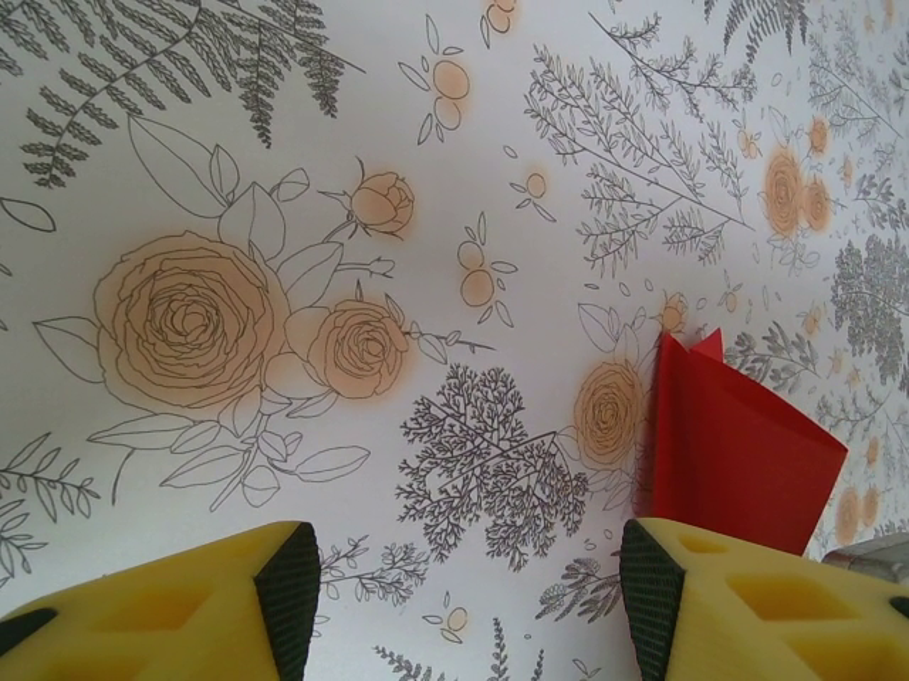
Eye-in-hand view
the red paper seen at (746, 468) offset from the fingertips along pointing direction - 3.9 in
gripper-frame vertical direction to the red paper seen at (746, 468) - down
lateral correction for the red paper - right
